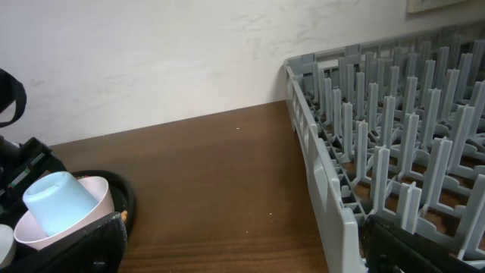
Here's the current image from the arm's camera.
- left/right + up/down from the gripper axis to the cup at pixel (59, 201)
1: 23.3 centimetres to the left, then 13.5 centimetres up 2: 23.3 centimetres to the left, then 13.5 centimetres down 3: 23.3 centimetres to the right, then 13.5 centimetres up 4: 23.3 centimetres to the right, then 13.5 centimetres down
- 2: 23.3 centimetres to the left, then 13.5 centimetres down
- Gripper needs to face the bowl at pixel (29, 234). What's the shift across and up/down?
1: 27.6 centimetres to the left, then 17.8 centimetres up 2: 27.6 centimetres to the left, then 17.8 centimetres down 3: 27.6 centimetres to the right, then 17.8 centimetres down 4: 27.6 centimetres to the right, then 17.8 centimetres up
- 2: 27.6 centimetres to the left, then 17.8 centimetres down
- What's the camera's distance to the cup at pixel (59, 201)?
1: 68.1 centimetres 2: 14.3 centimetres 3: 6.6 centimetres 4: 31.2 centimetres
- 4: 31.2 centimetres
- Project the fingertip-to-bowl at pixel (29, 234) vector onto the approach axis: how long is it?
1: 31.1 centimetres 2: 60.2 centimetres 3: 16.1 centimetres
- 3: 16.1 centimetres
